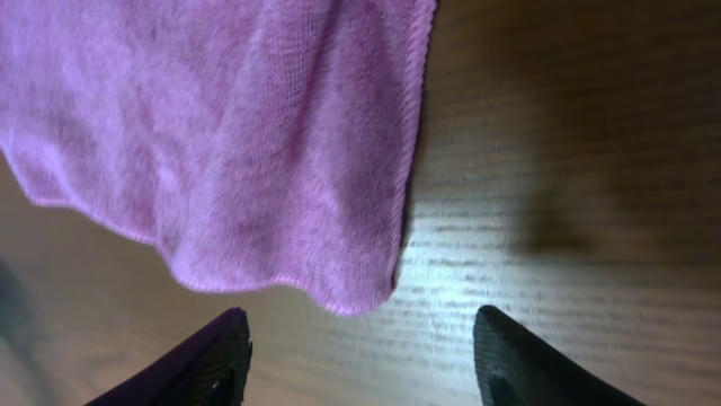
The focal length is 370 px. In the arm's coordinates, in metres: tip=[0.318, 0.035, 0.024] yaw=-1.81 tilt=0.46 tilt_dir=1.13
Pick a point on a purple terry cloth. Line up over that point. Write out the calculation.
Purple terry cloth: at (208, 117)
Where the gripper would land: (406, 268)
Offset right in the image ≈ -0.083 m
Offset up in the image ≈ 0.048 m
Image right, in the arm's axes = (cos(yaw), sin(yaw)) = (cos(-1.81), sin(-1.81)) = (-0.237, -0.972)
Image up, in the arm's axes = (-sin(yaw), cos(yaw)) = (0.972, -0.237)
Move = offset right × image right + offset up × image up = -0.083 × (-0.237, -0.972) + 0.048 × (0.972, -0.237) = (0.066, 0.069) m
Target = tip + move = (0.318, 0.035) + (0.066, 0.069) = (0.384, 0.104) m
Distance to move = √(0.066² + 0.069²) = 0.095 m
Already lined up (within 0.02 m)? 0.095 ≥ 0.02, so no
